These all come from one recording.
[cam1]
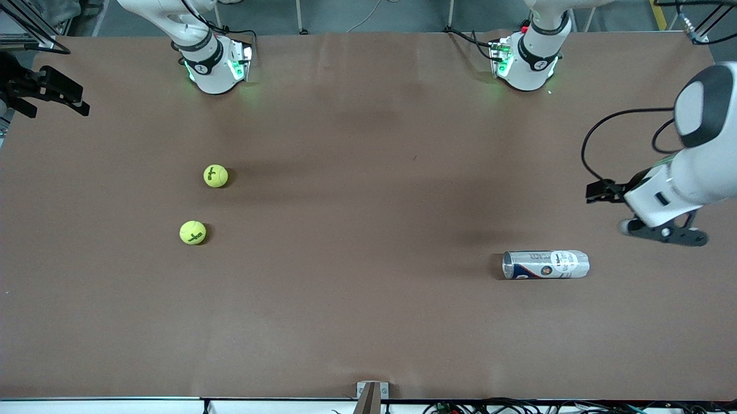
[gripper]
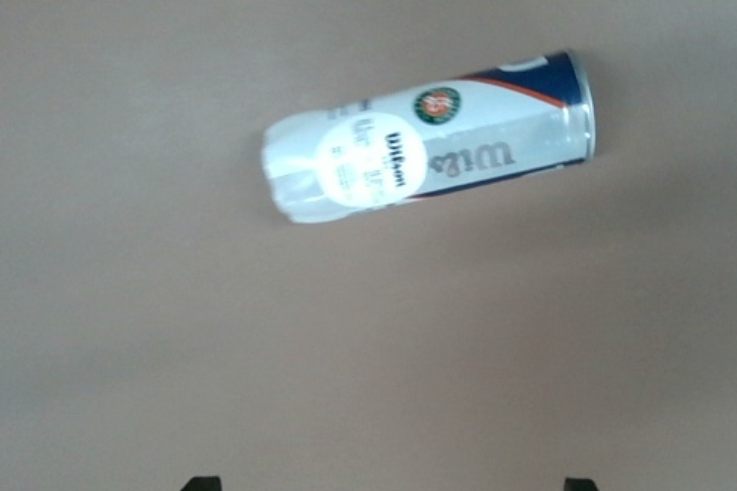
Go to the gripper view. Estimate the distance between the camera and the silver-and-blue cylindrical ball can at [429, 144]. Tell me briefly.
Roughly 36.2cm from the viewpoint.
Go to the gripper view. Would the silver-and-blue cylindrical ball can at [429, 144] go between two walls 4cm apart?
No.
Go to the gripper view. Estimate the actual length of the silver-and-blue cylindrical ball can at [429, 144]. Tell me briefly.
21.2cm end to end.
